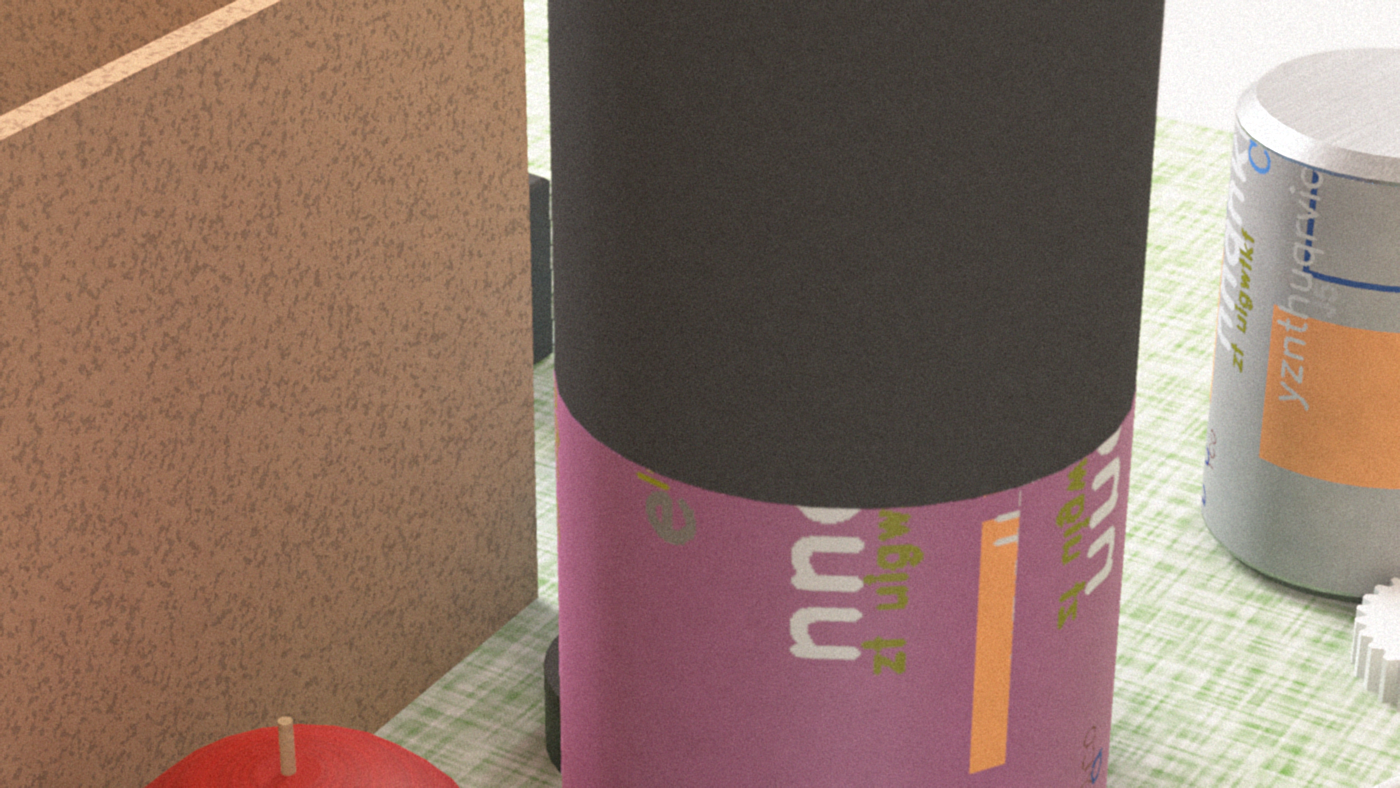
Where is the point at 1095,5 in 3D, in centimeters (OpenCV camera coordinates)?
(5.2, -5.1, 41.2)

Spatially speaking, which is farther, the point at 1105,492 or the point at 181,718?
the point at 181,718

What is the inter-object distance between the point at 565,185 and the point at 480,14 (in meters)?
0.197

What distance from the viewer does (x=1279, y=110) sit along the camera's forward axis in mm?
683

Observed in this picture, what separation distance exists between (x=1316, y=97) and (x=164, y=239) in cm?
27.1

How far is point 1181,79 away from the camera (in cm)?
273.4

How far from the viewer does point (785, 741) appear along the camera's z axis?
45.2 cm

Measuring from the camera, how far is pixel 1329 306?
26.64 inches

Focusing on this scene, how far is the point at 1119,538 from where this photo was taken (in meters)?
0.469

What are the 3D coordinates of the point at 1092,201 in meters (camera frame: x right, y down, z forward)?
(0.054, -0.026, 0.427)

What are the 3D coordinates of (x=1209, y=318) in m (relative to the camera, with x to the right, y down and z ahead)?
(0.138, -0.020, 0.842)

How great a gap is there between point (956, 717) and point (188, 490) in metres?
0.187

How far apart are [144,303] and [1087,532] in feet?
0.622

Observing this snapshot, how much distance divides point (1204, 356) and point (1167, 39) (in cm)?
204.4

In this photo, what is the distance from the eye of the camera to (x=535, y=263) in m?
0.802

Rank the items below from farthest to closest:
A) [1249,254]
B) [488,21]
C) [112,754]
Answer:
1. [1249,254]
2. [488,21]
3. [112,754]

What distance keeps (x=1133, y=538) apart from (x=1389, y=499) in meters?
0.068

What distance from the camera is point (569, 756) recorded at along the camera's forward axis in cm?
49.1

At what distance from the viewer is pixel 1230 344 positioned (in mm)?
706

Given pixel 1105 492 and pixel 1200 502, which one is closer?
pixel 1105 492

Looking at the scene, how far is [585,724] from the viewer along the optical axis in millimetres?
479

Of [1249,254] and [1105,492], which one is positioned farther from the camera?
[1249,254]

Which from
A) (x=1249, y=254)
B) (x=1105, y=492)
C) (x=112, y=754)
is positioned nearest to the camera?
(x=1105, y=492)
